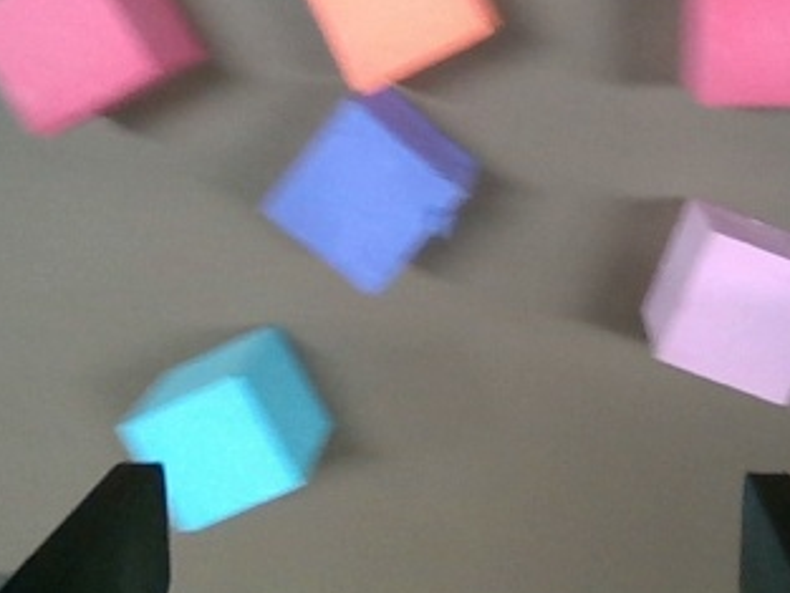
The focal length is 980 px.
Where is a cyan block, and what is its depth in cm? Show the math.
Position in the image: (228, 425)
Edge pixels: (192, 361), (263, 503)
Size in the image = √((263 − 192)² + (503 − 361)²) = 159 px
Actual size ≈ 7.6 cm
Depth = focal length × actual size ÷ size in the image = 980 × 7.6 ÷ 159 = 46.8 cm
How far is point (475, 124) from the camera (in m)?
0.459
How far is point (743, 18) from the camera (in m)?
0.385
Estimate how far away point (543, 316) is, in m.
0.478
